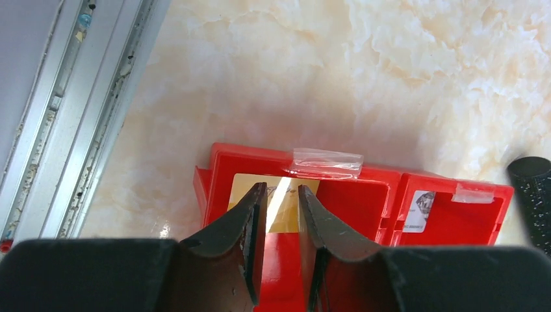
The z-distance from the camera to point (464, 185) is 20.1 centimetres.
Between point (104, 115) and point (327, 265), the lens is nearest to point (327, 265).
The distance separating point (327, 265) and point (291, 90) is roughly 17.8 centimetres.
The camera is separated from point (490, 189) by 21.2 centimetres.
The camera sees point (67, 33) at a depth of 18.2 centimetres.
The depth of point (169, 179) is 20.7 centimetres.
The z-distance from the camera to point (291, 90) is 22.3 centimetres.
